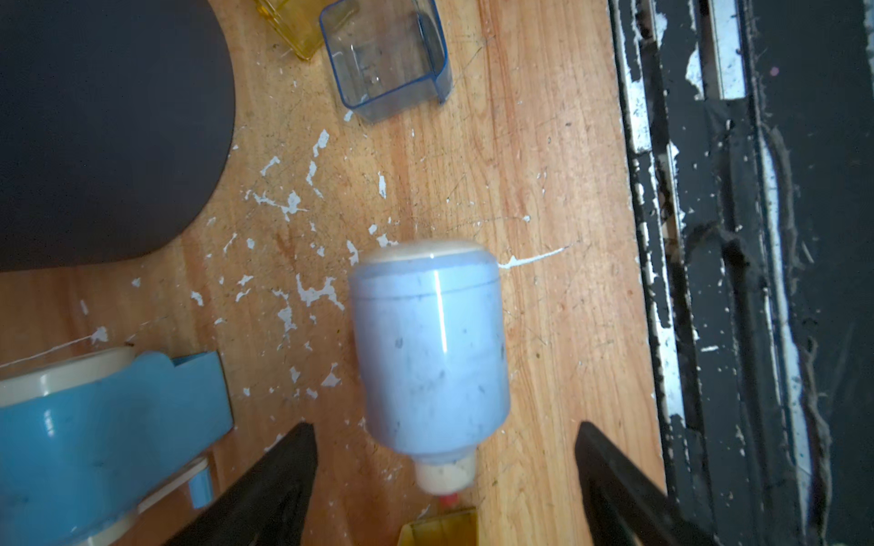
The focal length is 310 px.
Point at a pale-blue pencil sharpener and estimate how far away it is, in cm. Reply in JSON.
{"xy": [431, 350], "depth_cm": 9.2}
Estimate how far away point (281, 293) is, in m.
0.19
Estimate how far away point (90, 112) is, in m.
0.12
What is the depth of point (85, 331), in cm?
20.4
